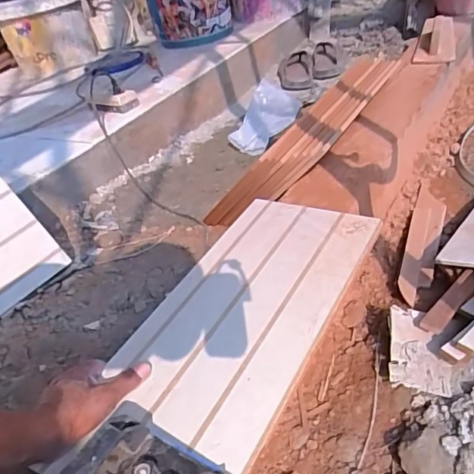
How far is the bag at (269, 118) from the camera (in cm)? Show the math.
Edge pixels: (280, 87), (243, 153)
True size ≈ 20.5 cm
Size in pixels = √((280 − 243)² + (153 − 87)²) = 76 px
Focal length ≈ 480 px
Distance from the camera = focal length × true size ÷ size in pixels = 480 × 20.5 ÷ 76 = 129.5 cm
